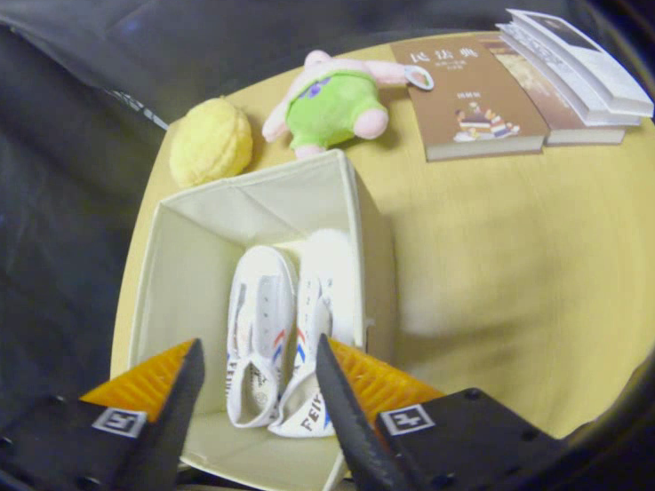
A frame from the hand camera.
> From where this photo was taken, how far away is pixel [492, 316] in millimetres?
263mm
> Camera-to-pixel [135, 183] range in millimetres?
673mm
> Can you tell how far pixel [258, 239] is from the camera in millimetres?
352mm
